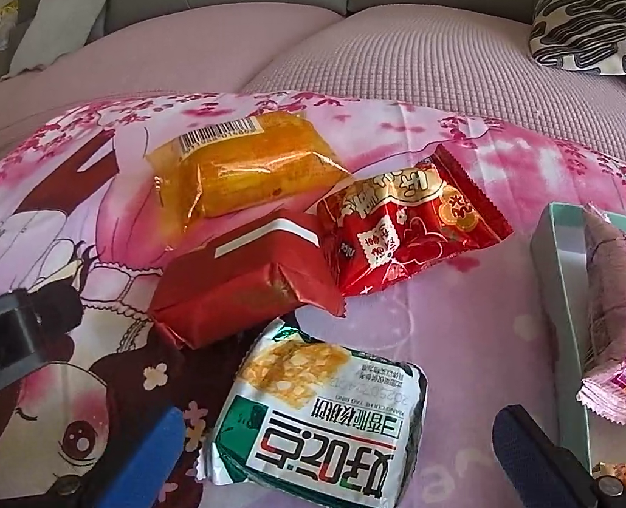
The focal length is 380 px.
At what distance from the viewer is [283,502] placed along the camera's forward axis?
10.8 cm

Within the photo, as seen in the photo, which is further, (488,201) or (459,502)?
(488,201)

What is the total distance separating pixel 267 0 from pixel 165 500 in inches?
37.54

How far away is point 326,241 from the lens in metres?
0.165

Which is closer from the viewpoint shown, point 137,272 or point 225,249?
point 225,249

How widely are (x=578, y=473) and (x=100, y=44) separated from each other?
3.408ft

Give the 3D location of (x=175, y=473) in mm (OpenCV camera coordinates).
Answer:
(-54, 81, 117)

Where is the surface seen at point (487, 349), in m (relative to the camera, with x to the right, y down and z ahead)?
(0.073, 0.039, 0.141)

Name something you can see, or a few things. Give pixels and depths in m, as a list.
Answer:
- red pack (243,293): 0.132 m
- green-white cracker pack (322,424): 0.107 m

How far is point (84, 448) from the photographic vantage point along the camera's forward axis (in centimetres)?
12.4

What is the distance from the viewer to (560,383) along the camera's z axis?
4.65 inches

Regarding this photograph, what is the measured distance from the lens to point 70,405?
0.449 ft

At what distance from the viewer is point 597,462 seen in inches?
3.81

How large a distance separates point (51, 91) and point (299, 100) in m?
0.574

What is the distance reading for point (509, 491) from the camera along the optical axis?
0.329 ft

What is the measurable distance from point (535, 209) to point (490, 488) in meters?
0.161

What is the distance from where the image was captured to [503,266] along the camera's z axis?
17.0 cm

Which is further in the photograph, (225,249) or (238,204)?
(238,204)
